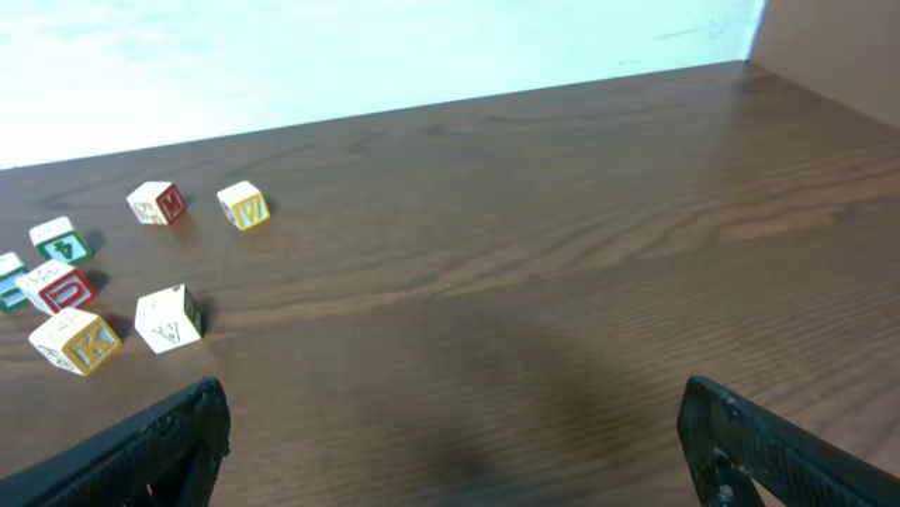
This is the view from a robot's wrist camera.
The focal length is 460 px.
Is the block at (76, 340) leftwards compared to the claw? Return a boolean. true
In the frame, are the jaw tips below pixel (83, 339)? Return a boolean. true
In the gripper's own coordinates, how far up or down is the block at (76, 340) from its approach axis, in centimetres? down 10.1 centimetres
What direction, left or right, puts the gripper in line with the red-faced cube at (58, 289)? left
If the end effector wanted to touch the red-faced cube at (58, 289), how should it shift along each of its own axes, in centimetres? left 29.1 centimetres, down 9.4 centimetres and forward 22.1 centimetres
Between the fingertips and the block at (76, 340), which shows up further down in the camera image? the fingertips
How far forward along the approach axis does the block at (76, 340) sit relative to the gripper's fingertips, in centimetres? 16.7 centimetres
